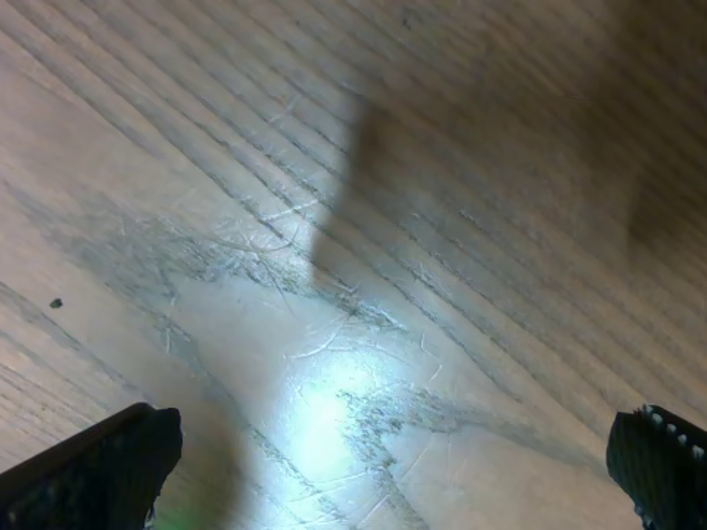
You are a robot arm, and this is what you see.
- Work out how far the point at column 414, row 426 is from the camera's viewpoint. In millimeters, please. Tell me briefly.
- It's 154 mm away.
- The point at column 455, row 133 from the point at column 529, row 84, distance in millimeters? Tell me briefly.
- About 22 mm apart.
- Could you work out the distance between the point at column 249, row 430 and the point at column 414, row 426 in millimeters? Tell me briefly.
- About 57 mm, straight-line.
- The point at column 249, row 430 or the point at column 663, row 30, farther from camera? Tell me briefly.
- I'd go with the point at column 249, row 430.
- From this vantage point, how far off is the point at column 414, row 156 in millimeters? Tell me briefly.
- The camera is 128 mm from the point at column 414, row 156.
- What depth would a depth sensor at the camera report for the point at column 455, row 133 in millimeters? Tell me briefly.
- Roughly 124 mm from the viewpoint.
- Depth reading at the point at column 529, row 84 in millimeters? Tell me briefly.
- It's roughly 116 mm from the lens.
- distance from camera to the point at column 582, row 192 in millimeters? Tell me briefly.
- The depth is 122 mm.
